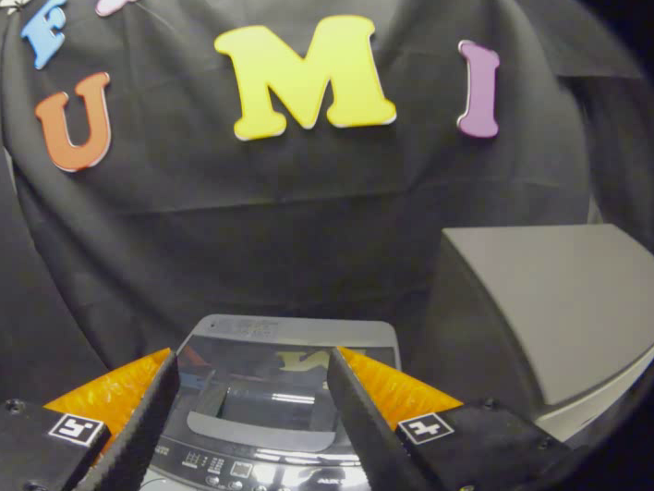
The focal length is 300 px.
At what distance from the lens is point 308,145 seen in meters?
0.545

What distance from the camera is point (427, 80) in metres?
0.489

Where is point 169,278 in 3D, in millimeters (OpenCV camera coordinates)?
(-393, 100, 672)

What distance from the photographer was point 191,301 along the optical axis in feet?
2.311

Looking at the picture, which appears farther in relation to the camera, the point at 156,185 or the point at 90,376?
the point at 90,376

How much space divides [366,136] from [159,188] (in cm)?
45.8

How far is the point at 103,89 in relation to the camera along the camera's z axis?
44.4cm

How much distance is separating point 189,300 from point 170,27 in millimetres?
775

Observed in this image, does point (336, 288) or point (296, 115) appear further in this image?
point (336, 288)

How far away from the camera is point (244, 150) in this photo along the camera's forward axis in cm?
54.1

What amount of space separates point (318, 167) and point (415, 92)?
0.276m

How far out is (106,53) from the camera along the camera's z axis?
15.61 inches

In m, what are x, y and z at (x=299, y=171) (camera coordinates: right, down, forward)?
(-0.050, -0.167, 0.570)

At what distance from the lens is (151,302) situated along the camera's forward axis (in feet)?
2.312

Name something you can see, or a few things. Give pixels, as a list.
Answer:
- small grey top-loading washing machine [295, 332]

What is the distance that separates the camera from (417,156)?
22.28 inches

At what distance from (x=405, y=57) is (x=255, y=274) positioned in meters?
0.640

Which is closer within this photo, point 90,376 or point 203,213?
point 203,213
